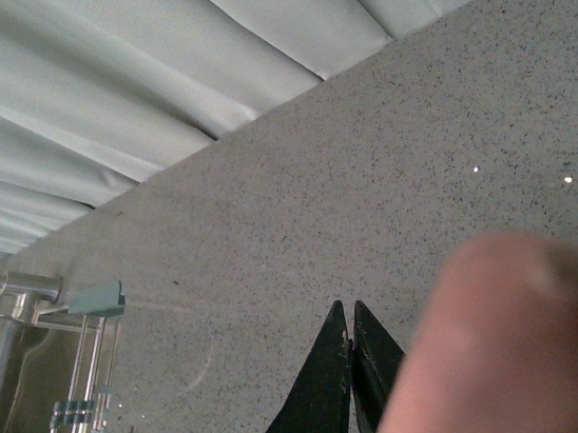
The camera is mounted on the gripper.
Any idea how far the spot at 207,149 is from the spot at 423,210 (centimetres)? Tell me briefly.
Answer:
roughly 32.6 cm
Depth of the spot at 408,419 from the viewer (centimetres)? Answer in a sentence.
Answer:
It's about 6.2 cm away.
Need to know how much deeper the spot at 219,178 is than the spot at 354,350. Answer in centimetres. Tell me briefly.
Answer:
Around 41.9 cm deeper.
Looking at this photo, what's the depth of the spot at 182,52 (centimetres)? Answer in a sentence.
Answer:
It's 38.2 cm away.
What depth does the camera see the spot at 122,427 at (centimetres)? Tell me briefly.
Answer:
50.5 cm, roughly.
